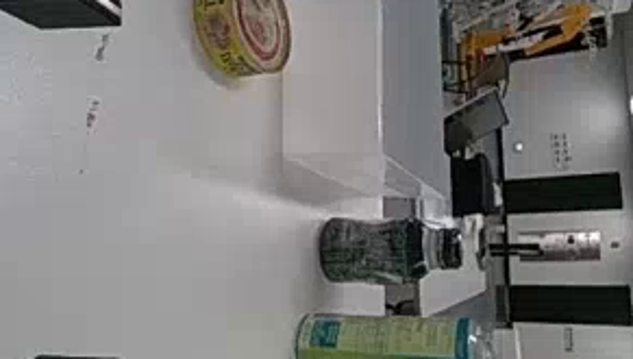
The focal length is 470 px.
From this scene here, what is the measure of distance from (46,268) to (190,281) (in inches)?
3.72

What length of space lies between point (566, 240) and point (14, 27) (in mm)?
9075

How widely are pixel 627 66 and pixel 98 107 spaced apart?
9.278 m

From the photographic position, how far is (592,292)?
25.219ft

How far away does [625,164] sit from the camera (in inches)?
296.14

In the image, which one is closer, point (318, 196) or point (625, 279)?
point (318, 196)

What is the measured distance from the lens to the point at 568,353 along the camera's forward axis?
25.379 feet

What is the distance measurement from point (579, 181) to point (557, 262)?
4.826 ft

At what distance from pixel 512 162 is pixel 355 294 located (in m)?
8.738

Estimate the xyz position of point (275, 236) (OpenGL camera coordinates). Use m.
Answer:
(-0.033, -0.047, -0.390)

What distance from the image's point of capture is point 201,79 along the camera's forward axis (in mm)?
322

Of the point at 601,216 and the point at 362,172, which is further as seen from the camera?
the point at 601,216

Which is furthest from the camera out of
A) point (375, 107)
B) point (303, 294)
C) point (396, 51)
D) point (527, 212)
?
point (527, 212)

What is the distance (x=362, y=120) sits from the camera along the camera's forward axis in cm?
38.0

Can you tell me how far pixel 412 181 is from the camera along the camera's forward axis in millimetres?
481

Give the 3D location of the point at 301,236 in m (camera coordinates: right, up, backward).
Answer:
(-0.013, -0.052, -0.431)

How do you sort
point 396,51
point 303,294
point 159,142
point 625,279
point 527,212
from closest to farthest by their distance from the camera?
point 159,142 < point 303,294 < point 396,51 < point 625,279 < point 527,212

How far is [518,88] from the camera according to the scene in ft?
27.484

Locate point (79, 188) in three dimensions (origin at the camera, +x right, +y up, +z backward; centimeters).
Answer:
(-11.3, -0.4, -23.3)

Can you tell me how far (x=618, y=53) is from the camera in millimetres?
7644

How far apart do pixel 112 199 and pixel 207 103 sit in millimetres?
104

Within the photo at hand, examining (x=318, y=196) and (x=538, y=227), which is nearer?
(x=318, y=196)

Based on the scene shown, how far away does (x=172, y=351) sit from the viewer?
279 mm
